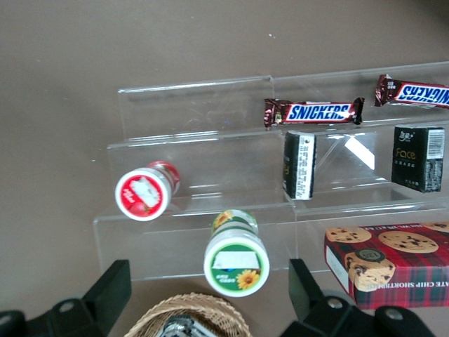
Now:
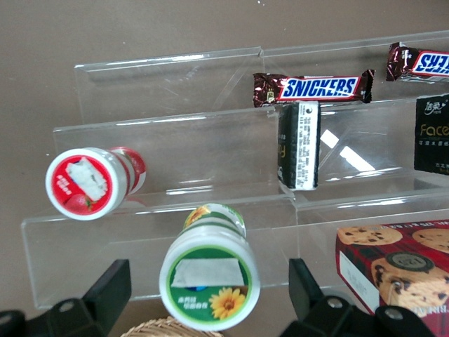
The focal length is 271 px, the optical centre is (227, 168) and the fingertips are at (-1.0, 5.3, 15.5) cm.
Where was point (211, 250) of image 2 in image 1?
[237, 246]
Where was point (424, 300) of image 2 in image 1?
[375, 280]
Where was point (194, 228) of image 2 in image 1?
[225, 230]
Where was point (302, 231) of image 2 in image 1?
[299, 227]
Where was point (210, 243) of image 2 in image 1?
[237, 241]
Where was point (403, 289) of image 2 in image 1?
[361, 273]
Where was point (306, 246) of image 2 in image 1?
[303, 240]
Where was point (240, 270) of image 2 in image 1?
[256, 259]
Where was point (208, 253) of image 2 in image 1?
[235, 247]
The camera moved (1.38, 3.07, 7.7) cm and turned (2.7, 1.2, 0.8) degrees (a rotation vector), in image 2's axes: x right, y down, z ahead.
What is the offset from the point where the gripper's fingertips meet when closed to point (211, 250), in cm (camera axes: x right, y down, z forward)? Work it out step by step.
In image 1: (237, 246)
Lens distortion: small
With the camera's turn undone = (237, 246) rotated by (-2.7, -1.2, -0.8) degrees = (233, 260)
Parallax in x = 233 - 211 = 22 px
Pixels from centre = 233 - 227 = 6 px
Depth = (focal length * move right - pixels from centre * move ahead) / parallax = (271 * 1.38 - 6 * 7.7) / 22 = (373.98 - 46.2) / 22 = 327.78 / 22 = 14.9 cm
Right of the camera = (x - centre x) * depth / focal length = (211 - 227) * 14.9 / 271 = -0.9 cm
Down from the camera = (y - centre y) * depth / focal length = (250 - 168) * 14.9 / 271 = 4.5 cm
From the fingertips = (right, down, depth) - fingertips = (-0.9, 4.5, 14.9) - (-1.0, 5.3, 15.5) = (0.1, -0.8, -0.6) cm
If I closed now, would that point be between the fingertips? yes
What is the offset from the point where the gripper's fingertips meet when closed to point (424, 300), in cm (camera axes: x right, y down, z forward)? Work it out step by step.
In image 1: (375, 280)
Lens distortion: small
With the camera's turn undone = (375, 280) rotated by (-2.7, -1.2, -0.8) degrees = (372, 292)
Parallax in x = 372 - 424 = -52 px
Pixels from centre = 372 - 227 = 145 px
Depth = (focal length * move right - pixels from centre * move ahead) / parallax = (271 * 1.38 - 145 * 7.7) / (-52) = (373.98 - 1116.5) / (-52) = -742.52 / (-52) = 14.3 cm
Right of the camera = (x - centre x) * depth / focal length = (424 - 227) * 14.3 / 271 = 10.4 cm
Down from the camera = (y - centre y) * depth / focal length = (300 - 168) * 14.3 / 271 = 7.0 cm
From the fingertips = (right, down, depth) - fingertips = (10.4, 7.0, 14.3) - (-1.0, 5.3, 15.5) = (11.4, 1.7, -1.2) cm
If I closed now, would that point be between the fingertips? no
